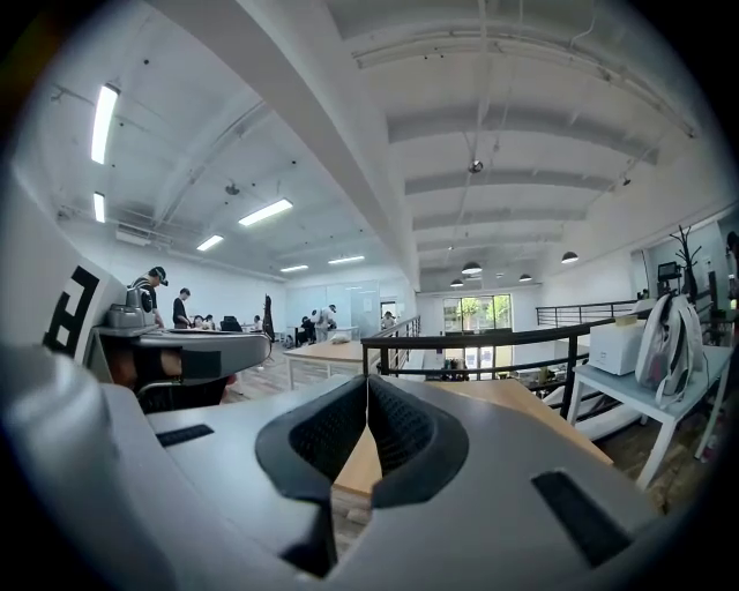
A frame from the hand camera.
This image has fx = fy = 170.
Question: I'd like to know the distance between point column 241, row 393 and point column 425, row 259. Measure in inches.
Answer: 263

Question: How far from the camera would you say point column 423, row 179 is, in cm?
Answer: 312

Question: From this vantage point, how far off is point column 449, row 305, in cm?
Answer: 621

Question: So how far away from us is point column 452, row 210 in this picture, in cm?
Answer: 414

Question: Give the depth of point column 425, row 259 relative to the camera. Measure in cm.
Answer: 651

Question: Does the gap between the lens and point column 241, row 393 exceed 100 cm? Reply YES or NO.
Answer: YES.

